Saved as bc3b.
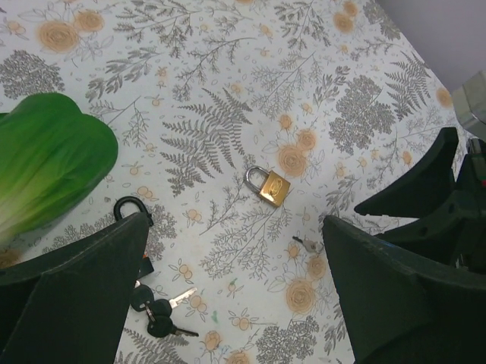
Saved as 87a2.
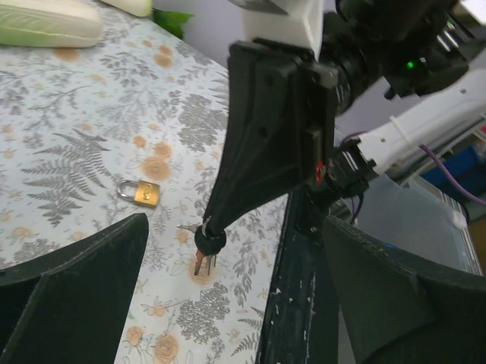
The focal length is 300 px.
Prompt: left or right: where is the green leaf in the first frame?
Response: Left.

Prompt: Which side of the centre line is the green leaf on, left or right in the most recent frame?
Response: Left.

